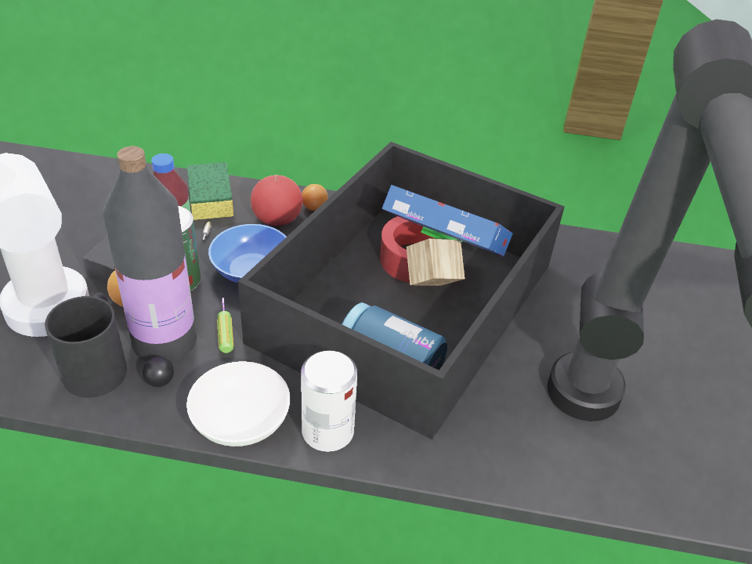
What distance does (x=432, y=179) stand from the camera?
1.305 meters

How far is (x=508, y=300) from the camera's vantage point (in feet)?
3.674

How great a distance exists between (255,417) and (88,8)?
3.022 meters

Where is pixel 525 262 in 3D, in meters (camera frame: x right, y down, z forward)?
(0.205, -0.026, 1.118)

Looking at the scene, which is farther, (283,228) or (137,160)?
(283,228)

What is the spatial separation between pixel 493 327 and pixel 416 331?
0.118 meters

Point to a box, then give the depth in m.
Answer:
(447,220), 1.113 m

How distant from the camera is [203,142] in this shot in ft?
9.231

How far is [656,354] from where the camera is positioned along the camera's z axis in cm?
116.7

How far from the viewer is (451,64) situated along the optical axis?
3.317 meters

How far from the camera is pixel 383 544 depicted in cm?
174.0

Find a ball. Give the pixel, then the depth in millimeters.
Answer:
[158, 371], 1049 millimeters

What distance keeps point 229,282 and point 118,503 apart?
807 millimetres

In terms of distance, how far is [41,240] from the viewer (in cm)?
103.5

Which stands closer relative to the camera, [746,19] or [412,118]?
[412,118]

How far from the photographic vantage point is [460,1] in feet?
12.345

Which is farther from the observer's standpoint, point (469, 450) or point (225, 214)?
point (225, 214)

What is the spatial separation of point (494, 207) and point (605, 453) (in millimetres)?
423

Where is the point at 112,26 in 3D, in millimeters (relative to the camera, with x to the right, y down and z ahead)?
(-1103, -1071, 3403)
